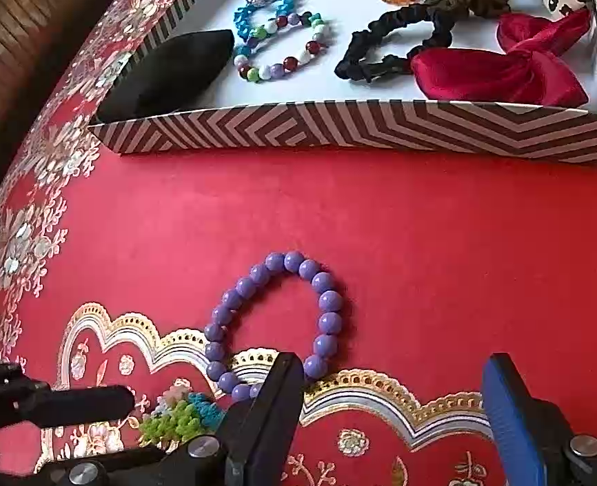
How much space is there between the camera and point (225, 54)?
297 mm

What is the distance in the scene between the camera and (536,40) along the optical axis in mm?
170

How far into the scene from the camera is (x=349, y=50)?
9.29 inches

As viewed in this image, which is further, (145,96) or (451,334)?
(145,96)

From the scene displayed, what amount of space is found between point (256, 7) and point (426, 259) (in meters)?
0.277

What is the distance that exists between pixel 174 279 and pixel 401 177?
13.1cm

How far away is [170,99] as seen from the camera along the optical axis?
266 millimetres

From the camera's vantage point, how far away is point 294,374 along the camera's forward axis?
111mm

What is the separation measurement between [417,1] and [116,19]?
1.424 ft

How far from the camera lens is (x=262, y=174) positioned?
232mm

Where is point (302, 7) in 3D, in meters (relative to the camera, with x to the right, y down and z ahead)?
(-0.004, -0.186, 0.302)

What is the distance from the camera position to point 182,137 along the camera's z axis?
0.253m

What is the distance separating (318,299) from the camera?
17.6 centimetres

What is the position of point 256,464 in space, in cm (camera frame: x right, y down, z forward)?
(-1.0, 4.4, 7.8)

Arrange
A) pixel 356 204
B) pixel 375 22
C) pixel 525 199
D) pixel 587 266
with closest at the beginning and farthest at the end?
pixel 587 266, pixel 525 199, pixel 356 204, pixel 375 22

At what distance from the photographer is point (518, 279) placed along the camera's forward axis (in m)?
0.151

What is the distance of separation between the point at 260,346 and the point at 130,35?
16.96 inches

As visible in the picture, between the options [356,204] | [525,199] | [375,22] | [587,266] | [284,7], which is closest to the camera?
[587,266]

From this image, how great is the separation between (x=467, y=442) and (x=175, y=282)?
165 mm

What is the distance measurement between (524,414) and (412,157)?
14.3 centimetres

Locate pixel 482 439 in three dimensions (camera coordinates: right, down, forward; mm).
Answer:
(64, 72, 132)

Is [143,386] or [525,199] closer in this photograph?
[525,199]
